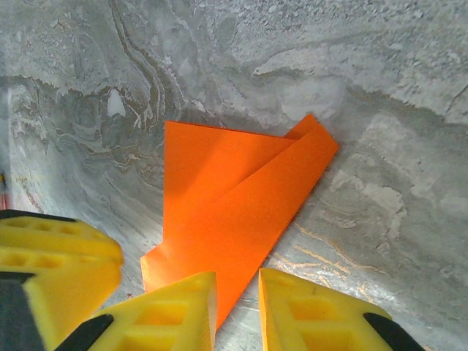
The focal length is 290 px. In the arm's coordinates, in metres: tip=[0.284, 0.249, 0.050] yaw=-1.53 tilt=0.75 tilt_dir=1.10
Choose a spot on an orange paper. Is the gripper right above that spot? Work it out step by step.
Orange paper: pixel (238, 186)
Where the gripper would land: (289, 253)
Error right in the image ≈ -0.016 m
Error up in the image ≈ 0.029 m
Image right, in the arm's axes = (cos(yaw), sin(yaw)) = (cos(-1.53), sin(-1.53)) = (0.041, -0.999)
Image up, in the arm's axes = (-sin(yaw), cos(yaw)) = (0.999, 0.041)
Move = error right × image right + error up × image up = -0.016 × (0.041, -0.999) + 0.029 × (0.999, 0.041) = (0.028, 0.017) m
Goal = tip + move = (0.284, 0.249) + (0.028, 0.017) = (0.312, 0.266) m
Distance to move = √(0.028² + 0.017²) = 0.033 m
Lined up (within 0.02 m)? 0.033 ≥ 0.02, so no
